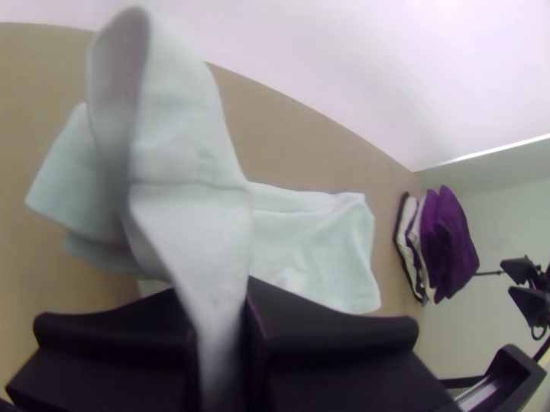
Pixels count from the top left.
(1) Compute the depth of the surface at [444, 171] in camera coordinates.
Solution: About 1123 millimetres from the camera.
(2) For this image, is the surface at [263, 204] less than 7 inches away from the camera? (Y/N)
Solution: N
